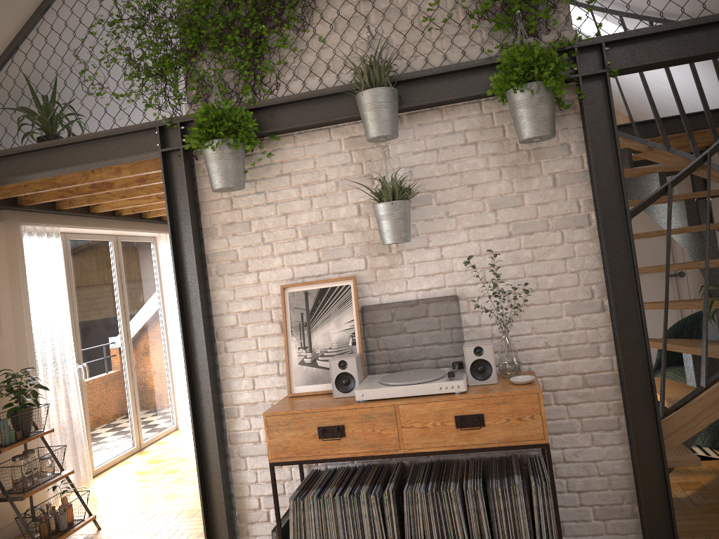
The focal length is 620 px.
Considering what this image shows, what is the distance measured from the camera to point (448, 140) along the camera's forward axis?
3200 mm

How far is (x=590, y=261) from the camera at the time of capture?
10.0ft

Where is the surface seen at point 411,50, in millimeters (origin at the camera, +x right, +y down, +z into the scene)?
(273, -1007, 3246)

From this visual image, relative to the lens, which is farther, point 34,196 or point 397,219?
point 34,196

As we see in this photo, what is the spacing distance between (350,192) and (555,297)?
3.85 feet

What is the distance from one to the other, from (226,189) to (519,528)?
2122 mm

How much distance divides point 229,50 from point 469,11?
1.26 meters

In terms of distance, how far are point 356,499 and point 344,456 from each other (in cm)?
20

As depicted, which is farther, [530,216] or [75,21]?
[75,21]

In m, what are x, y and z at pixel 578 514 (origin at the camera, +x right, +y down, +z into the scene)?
(1.07, 1.33, 3.05)

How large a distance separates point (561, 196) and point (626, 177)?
1.81 m

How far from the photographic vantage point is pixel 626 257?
299 centimetres

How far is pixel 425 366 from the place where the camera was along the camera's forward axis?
317 centimetres

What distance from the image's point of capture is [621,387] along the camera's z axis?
9.82 feet

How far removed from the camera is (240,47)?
331 centimetres

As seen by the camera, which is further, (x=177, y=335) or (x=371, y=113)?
(x=177, y=335)

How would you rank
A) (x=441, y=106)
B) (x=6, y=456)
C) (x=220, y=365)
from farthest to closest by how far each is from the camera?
(x=6, y=456)
(x=220, y=365)
(x=441, y=106)

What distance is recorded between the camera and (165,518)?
4384mm

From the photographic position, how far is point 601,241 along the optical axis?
2995mm

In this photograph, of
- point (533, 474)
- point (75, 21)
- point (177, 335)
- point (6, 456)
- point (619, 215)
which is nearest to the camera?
point (533, 474)

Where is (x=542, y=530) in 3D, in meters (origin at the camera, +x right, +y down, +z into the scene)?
(0.78, 1.23, 2.66)

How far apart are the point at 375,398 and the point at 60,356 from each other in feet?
10.8

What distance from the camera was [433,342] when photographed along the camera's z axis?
3171mm
